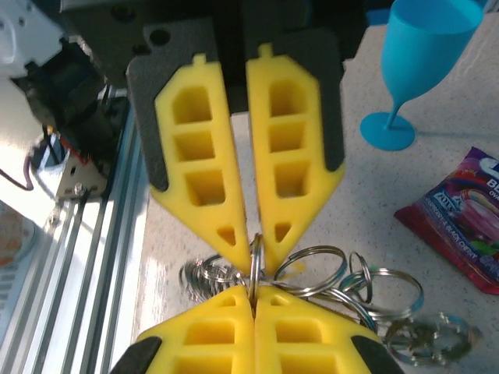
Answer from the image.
Reading the photo as a north-up map, which of the snack packet at pixel (468, 226) or the blue goblet at pixel (421, 62) would you reach first when walking in from its northern edge? Answer: the blue goblet
If a vertical line through the gripper splits the frame and I delete the piece lacking the blue goblet at pixel (421, 62), is it the left or right piece that gets deleted? Answer: left
The blue goblet at pixel (421, 62) should sit in the middle of the final image. Trimming is not allowed, only adding canvas: which side, right or left? Answer: right
